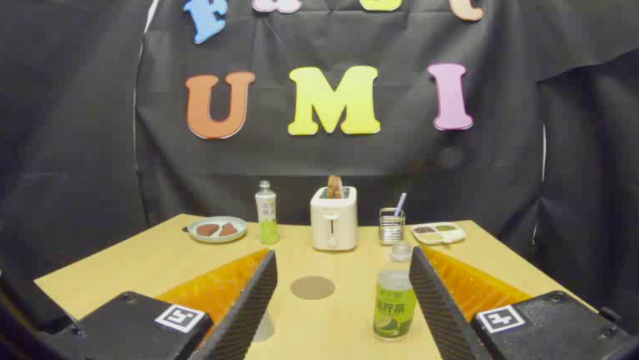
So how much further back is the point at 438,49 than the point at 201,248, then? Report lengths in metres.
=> Approximately 0.169 m.
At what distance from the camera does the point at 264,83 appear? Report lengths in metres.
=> Approximately 1.004 m.
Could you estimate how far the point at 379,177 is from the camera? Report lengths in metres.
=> Approximately 0.993 m.
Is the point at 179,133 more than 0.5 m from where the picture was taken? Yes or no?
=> Yes.
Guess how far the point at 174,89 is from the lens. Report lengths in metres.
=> Approximately 1.033 m.
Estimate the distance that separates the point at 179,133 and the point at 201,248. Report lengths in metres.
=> Approximately 0.610 m.
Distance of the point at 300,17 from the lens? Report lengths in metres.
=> Approximately 0.954 m.
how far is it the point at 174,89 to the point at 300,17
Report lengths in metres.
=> Approximately 0.673 m.
